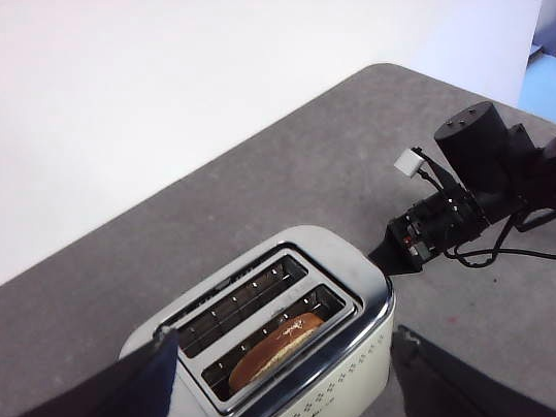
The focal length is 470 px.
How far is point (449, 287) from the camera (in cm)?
64.7
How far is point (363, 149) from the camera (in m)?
0.876
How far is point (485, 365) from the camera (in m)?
0.564
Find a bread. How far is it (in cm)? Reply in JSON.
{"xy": [276, 346], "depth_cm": 41.5}
